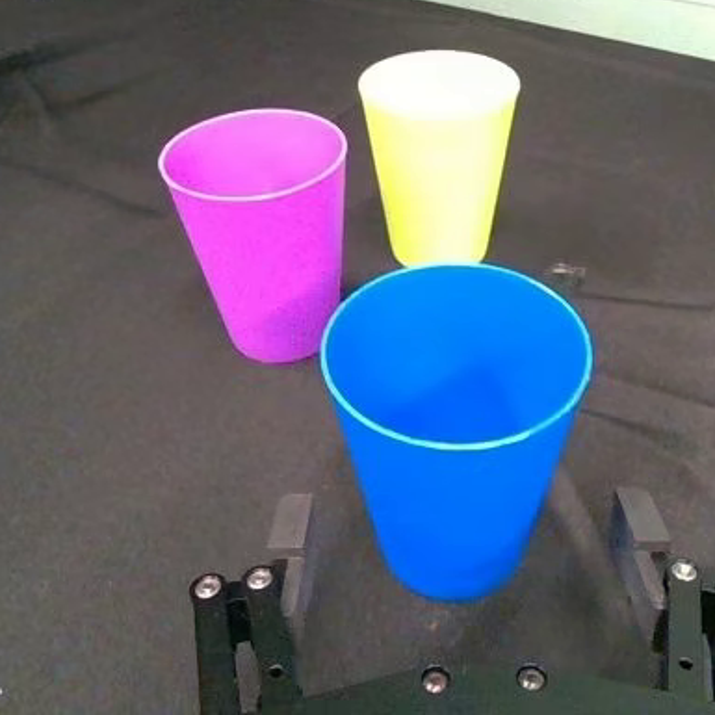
length (the purple cup): 94 mm
